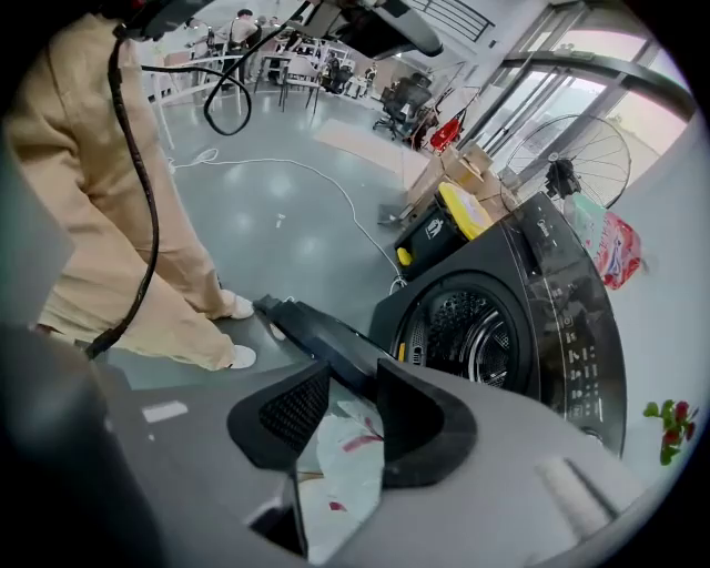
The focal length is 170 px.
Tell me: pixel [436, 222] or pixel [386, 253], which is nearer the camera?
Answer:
pixel [436, 222]
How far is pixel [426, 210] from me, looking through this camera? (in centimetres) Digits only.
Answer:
84.2
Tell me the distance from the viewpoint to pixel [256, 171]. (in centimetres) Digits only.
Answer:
100.2
